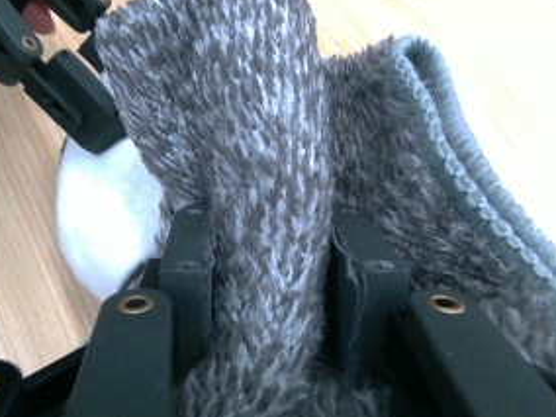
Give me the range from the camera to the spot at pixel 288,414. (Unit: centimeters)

~7.8 centimeters.

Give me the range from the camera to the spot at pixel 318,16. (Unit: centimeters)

~30.3 centimeters.

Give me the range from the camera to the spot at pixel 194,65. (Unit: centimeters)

~9.4 centimeters.

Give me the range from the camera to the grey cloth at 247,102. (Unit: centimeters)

~8.8 centimeters.

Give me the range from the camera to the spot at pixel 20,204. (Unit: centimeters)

~21.5 centimeters.

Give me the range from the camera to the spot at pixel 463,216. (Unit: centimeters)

~10.0 centimeters.

